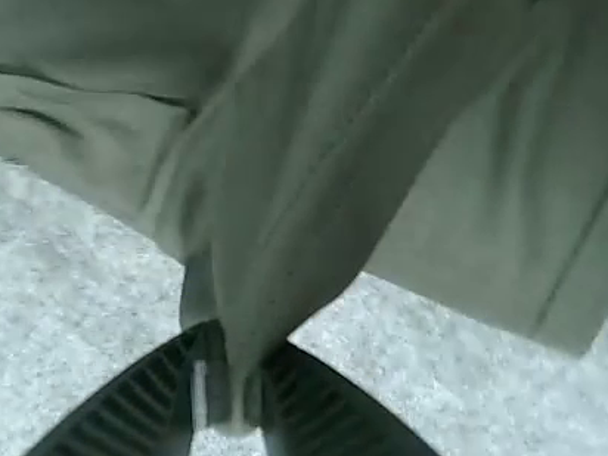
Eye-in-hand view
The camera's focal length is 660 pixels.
Camera-to-surface at [31, 192] range, in centimeters? Round it. Digits only.
21

depth of the surface at [520, 22]
(in centimeters) Round it. Digits only.
17

Relative to the surface at [489, 161], how far back does the surface at [359, 359] sit, in centimeters? Round it. Digits only.
4

Which is at less depth: the surface at [532, 166] or the surface at [478, 421]?
surface at [532, 166]

Work out how far the surface at [2, 205] is from the camera's viewpoint. (in centimeters) Round it. Digits only.
21

If you measured straight from the surface at [532, 166] to the surface at [2, 205] with a ruler, what would you get, in centimeters? Round it. Digits only.
16

Measure the surface at [520, 22] to the surface at [478, 421], straight line. (in centimeters) Round it. Digits only.
13

